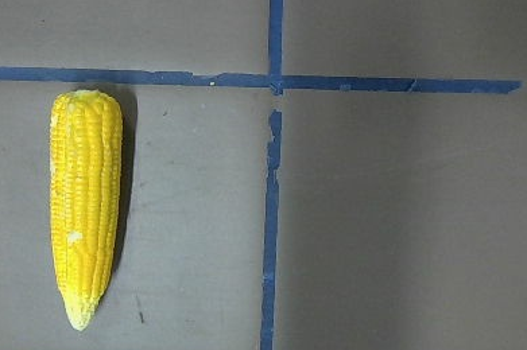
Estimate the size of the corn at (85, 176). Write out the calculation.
True size ≈ 18.1 cm
Edges: (85, 90), (85, 326)
Size in pixels = 326 − 90 = 236 px
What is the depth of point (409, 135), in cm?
47.6
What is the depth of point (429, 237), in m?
0.491
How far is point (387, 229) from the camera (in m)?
0.490
